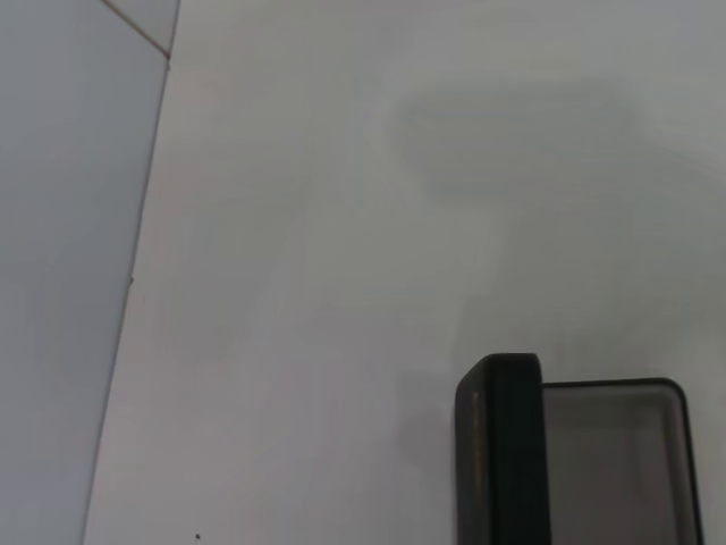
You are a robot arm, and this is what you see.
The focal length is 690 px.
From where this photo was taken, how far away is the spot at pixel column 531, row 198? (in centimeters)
I'd say 30.2 centimeters.
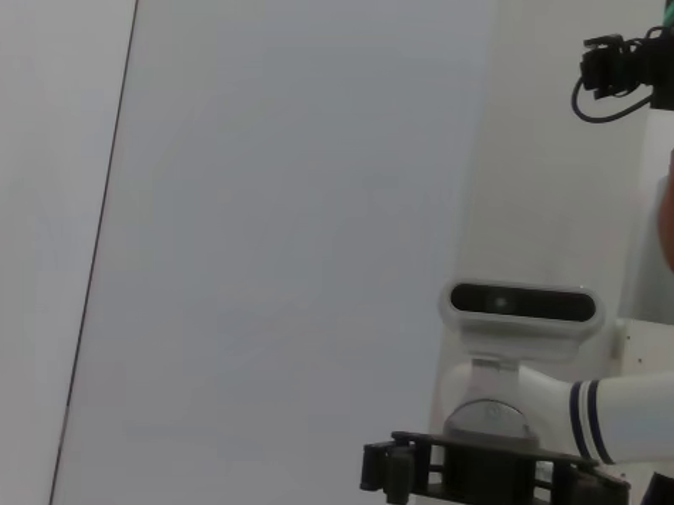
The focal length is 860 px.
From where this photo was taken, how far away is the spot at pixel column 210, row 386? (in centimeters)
I'd say 95.4 centimeters.
